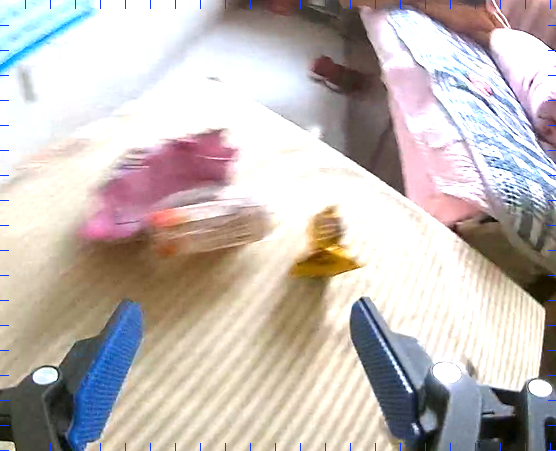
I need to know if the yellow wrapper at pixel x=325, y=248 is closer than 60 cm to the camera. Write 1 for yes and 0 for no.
1
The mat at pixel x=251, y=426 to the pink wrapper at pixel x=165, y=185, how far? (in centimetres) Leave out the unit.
17.6
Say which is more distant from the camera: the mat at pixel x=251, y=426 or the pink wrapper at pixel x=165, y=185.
pink wrapper
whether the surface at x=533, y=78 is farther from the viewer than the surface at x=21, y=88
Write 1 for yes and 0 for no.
1
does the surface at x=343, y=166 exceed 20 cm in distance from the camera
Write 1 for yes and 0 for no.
1
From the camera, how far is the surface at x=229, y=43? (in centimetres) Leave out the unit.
152.6
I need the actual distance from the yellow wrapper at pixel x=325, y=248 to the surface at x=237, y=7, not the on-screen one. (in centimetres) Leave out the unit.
213.1
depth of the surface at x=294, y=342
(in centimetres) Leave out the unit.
24.0
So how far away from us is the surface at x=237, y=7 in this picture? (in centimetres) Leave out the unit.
187.2
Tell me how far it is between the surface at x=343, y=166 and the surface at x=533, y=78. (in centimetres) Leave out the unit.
72.4
